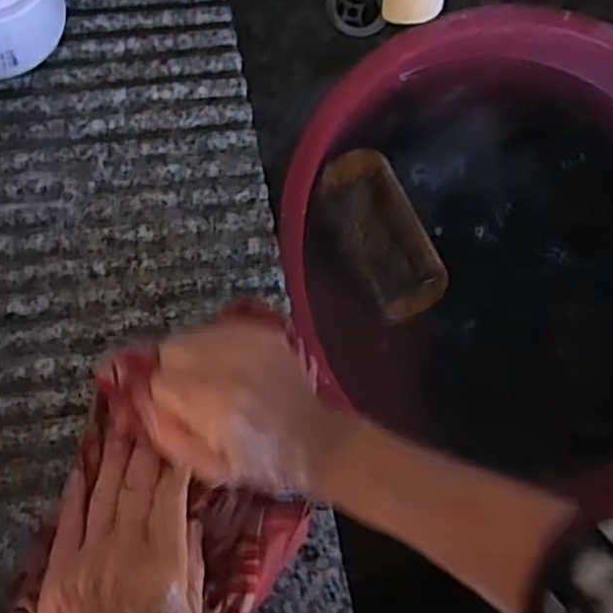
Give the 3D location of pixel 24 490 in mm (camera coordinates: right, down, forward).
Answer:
(-164, 106, 393)

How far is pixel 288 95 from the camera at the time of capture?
0.617m

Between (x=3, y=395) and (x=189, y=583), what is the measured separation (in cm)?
15.2

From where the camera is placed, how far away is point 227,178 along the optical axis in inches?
18.45

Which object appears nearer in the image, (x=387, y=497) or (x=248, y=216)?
(x=387, y=497)

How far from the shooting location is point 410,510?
15.38 inches

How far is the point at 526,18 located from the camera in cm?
55.3

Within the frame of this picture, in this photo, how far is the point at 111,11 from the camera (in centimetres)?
47.1

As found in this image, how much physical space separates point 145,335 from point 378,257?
20.0cm

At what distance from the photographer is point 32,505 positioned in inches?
15.46

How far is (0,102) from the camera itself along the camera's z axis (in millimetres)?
435

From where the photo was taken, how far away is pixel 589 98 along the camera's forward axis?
1.943 feet

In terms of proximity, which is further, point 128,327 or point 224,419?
point 128,327

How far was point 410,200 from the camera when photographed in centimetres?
56.7

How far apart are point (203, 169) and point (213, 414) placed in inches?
6.96

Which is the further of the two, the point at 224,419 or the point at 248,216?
the point at 248,216

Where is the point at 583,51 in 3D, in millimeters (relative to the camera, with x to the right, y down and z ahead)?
(202, -194, 576)

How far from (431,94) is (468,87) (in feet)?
0.094

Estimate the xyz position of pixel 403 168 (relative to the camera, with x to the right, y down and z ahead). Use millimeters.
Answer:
(70, -108, 570)

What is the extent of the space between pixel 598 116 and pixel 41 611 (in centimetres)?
52.6

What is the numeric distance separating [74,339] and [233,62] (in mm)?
223
